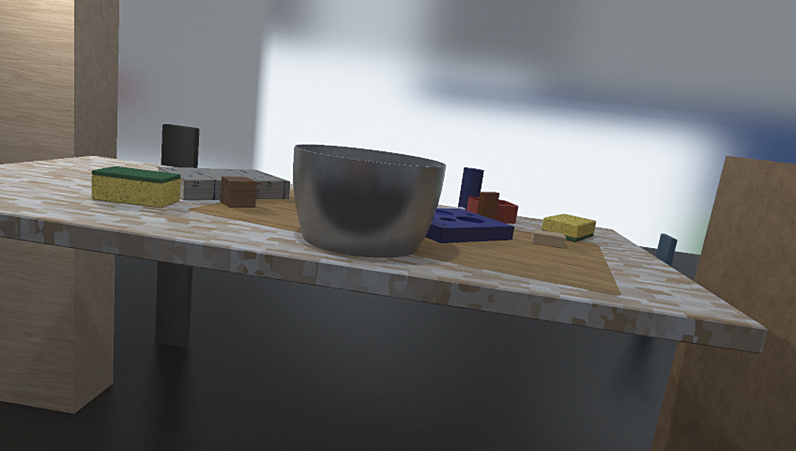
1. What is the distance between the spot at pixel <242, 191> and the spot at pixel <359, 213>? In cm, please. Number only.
27.8
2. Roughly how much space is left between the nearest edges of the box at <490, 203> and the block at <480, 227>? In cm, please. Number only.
1.9
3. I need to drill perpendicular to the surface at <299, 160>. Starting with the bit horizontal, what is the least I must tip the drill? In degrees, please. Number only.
1
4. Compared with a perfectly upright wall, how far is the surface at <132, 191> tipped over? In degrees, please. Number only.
0
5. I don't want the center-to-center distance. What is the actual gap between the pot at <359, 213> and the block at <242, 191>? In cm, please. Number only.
12.3
